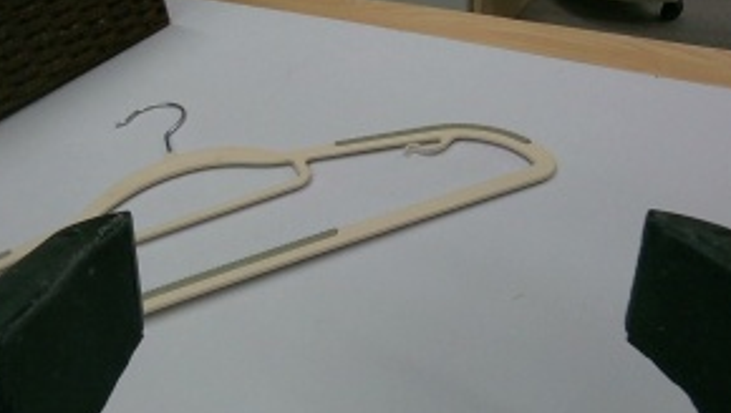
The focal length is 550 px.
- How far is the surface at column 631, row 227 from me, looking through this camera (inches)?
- 11.0 in
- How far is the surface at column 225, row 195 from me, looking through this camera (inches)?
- 12.8 in
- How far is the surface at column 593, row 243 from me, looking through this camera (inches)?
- 10.8 in
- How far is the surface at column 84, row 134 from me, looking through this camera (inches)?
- 15.5 in
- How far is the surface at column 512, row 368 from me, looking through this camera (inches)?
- 9.0 in
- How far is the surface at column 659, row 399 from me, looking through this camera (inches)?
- 8.4 in
